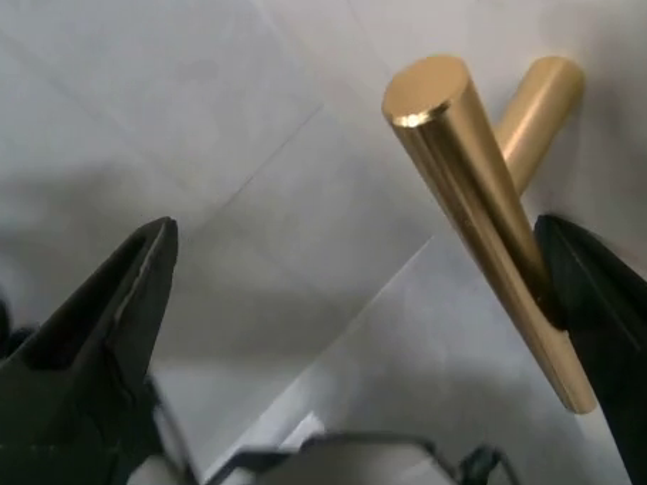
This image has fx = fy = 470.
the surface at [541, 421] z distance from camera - 65.2 cm.
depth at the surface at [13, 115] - 41.6 cm.
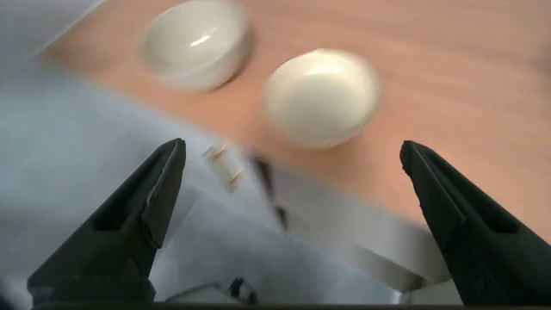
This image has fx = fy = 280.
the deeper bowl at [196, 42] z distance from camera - 41.5 cm.
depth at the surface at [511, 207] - 24.3 cm.
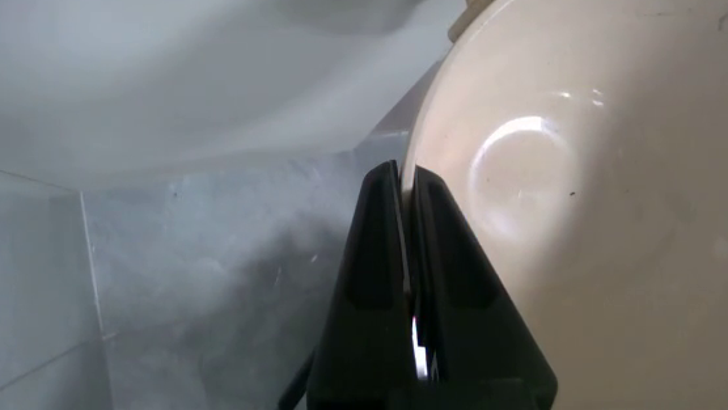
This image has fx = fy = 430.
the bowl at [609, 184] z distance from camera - 18.1 cm.
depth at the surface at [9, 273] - 47.8 cm.
